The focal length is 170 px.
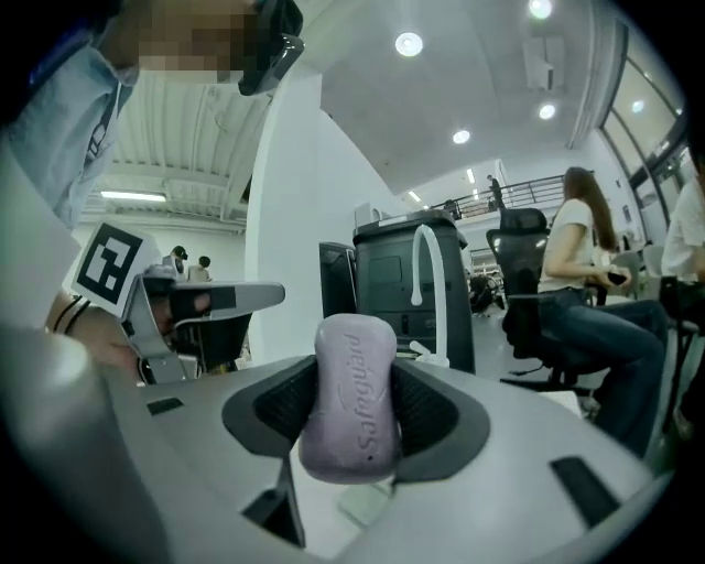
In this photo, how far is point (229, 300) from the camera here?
12.7 centimetres

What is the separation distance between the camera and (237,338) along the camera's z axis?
142 mm

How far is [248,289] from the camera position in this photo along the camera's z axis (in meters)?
0.142

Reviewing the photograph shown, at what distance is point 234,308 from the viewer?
5.08 inches

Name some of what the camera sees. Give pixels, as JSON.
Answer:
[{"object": "soap bar", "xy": [355, 397]}]
